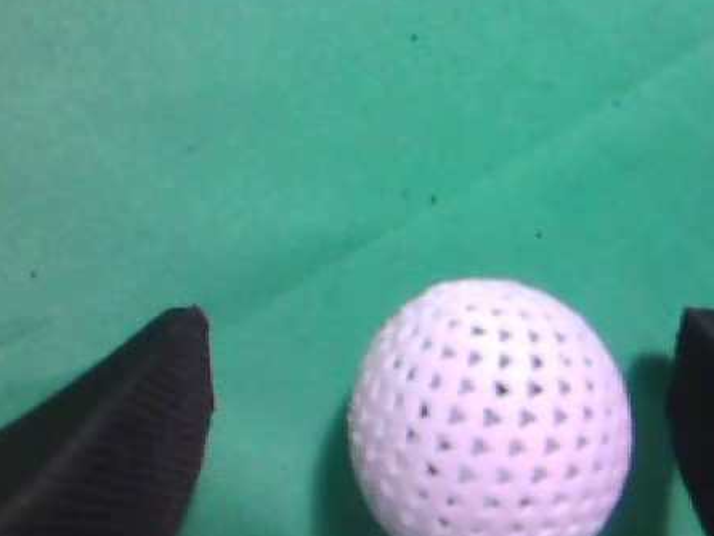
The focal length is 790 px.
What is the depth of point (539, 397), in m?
0.100
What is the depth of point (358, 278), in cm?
14.4
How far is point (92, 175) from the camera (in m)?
0.144
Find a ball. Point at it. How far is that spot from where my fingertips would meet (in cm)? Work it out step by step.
Where the fingertips would meet: at (447, 368), depth ≈ 12.0 cm
Ball: at (490, 411), depth ≈ 10.0 cm
Forward = object depth - fingertip depth = 10.0 - 12.0 = -2.0 cm
Right of the fingertips ≈ 0.5 cm
Down from the fingertips ≈ 0.0 cm
Total distance = √(forward² + right² + down²) = √((-2.0)² + 0.5² + 0.0²) = 2.1 cm
